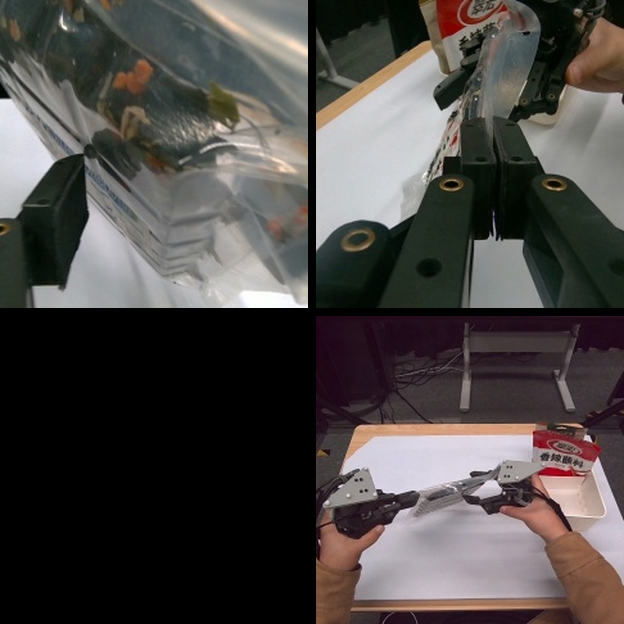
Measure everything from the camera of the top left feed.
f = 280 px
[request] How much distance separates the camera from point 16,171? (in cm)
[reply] Roughly 29.6 centimeters from the viewpoint.
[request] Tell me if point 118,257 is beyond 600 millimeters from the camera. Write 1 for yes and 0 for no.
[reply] 0
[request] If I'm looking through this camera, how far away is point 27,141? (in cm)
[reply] Depth: 34.1 centimeters.
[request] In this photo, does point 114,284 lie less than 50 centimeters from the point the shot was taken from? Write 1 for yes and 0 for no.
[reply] 1
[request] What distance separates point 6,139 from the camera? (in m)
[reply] The camera is 0.340 meters from point 6,139.
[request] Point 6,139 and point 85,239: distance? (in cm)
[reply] I'd say 18.8 centimeters.
